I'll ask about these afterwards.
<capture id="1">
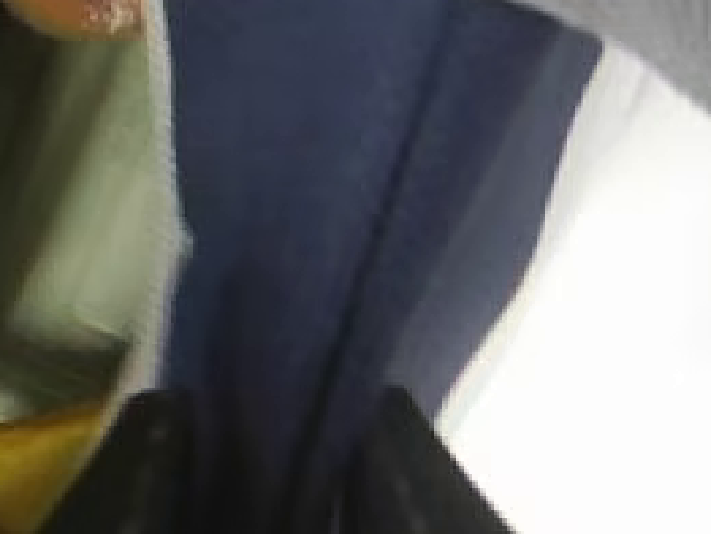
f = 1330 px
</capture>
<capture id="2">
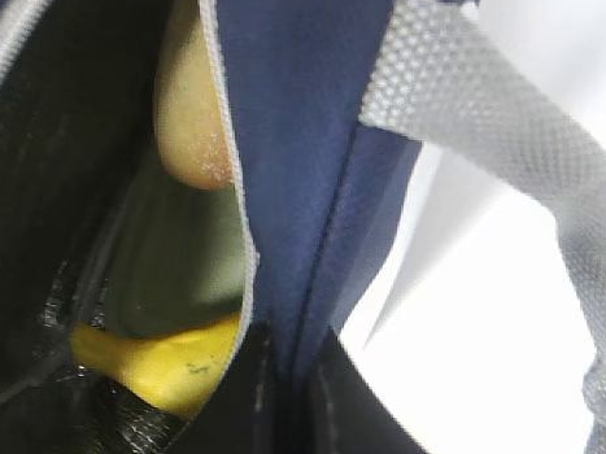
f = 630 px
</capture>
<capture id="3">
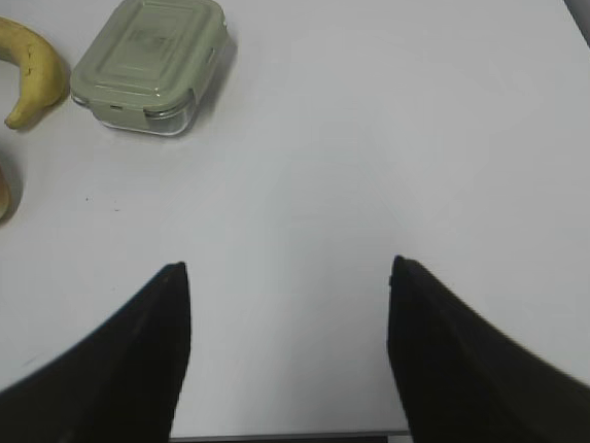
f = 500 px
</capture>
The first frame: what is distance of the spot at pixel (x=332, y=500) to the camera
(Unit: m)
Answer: 0.113 m
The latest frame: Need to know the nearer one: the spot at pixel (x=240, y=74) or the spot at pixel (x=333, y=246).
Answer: the spot at pixel (x=333, y=246)
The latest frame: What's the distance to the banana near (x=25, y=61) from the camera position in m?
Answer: 0.430 m
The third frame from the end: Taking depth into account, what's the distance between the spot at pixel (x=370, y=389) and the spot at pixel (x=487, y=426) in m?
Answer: 0.216 m
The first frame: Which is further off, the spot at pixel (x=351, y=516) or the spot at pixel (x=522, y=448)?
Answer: the spot at pixel (x=522, y=448)
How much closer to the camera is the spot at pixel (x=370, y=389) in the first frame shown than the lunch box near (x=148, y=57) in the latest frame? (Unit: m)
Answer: 0.285 m
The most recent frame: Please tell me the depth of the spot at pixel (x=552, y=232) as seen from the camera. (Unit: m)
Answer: 0.370 m
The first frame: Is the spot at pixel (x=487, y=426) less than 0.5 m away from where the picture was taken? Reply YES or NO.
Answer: YES
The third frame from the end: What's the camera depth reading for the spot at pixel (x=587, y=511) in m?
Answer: 0.325 m
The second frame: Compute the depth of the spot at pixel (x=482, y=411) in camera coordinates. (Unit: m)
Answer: 0.329 m
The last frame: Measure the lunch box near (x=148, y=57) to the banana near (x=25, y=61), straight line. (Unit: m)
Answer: 0.119 m
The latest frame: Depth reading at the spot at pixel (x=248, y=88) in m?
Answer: 0.450 m
